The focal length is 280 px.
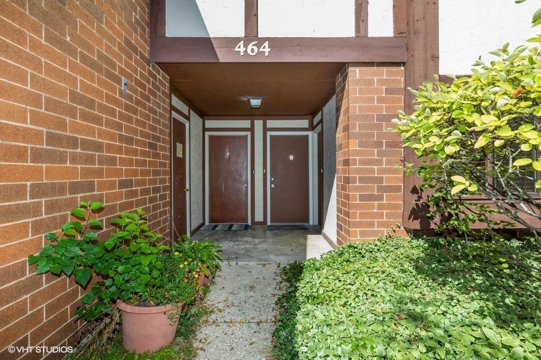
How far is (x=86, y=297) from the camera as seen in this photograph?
1.91 meters

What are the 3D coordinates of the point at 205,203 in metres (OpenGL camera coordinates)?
(-1.47, -0.52, -6.25)

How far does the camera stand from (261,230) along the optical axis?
5.59 metres

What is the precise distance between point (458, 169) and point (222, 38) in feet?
8.89

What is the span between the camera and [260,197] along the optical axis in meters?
6.37

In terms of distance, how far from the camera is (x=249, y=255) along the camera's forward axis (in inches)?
142

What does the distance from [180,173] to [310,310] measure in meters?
3.18

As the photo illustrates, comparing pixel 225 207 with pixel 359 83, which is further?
pixel 225 207

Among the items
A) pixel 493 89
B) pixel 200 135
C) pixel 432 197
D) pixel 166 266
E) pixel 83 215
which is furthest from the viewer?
pixel 200 135

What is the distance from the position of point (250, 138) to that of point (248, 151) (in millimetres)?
302

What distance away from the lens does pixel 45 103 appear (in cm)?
168

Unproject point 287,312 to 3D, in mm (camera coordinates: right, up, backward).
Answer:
(144, -1111, -2320)

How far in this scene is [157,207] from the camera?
326 centimetres

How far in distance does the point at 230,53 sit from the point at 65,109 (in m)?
1.86

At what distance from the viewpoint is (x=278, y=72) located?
11.6 ft

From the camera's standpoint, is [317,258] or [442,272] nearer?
[442,272]

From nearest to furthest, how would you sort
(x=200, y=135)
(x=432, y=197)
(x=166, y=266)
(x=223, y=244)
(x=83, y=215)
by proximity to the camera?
(x=83, y=215) → (x=166, y=266) → (x=432, y=197) → (x=223, y=244) → (x=200, y=135)

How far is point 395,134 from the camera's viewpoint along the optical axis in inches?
124

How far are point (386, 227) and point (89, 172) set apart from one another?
2.99 metres

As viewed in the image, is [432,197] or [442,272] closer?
[442,272]

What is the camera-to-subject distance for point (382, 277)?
239 centimetres

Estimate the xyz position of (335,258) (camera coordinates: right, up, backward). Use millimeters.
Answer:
(680, -825, -2910)

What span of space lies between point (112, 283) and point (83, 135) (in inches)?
43.1
